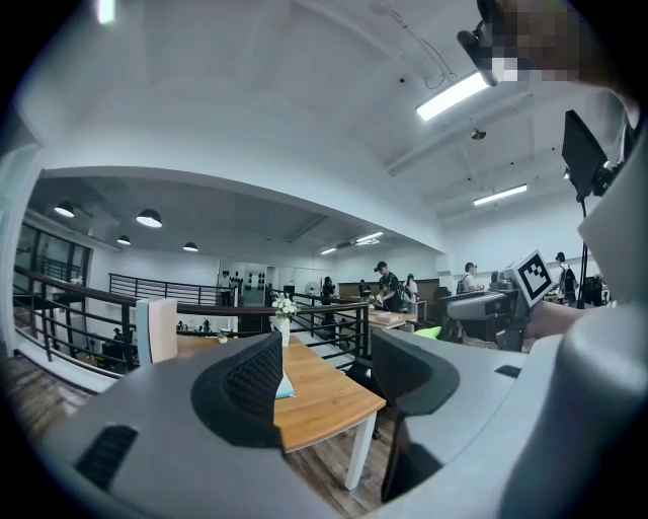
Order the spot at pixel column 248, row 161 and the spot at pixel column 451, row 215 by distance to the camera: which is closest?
The spot at pixel column 248, row 161 and the spot at pixel column 451, row 215 differ in depth, and the closer of them is the spot at pixel column 248, row 161.
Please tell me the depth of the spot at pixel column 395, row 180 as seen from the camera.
The camera sees the spot at pixel column 395, row 180 at a depth of 2.86 meters.
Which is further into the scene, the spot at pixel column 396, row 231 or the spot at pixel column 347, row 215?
Between the spot at pixel column 396, row 231 and the spot at pixel column 347, row 215, the greater distance from the camera belongs to the spot at pixel column 396, row 231.
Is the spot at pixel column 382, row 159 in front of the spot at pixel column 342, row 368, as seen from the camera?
no
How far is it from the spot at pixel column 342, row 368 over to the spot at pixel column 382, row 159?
Straight-line distance, the spot at pixel column 342, row 368 to the spot at pixel column 382, row 159: 3.54 meters.
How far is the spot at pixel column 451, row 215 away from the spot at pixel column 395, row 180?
The straight-line distance between the spot at pixel column 451, row 215 and the spot at pixel column 395, row 180 is 2.79 meters.
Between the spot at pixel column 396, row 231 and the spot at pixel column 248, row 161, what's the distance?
Measured point to point, the spot at pixel column 396, row 231 and the spot at pixel column 248, row 161 are 2.41 meters apart.
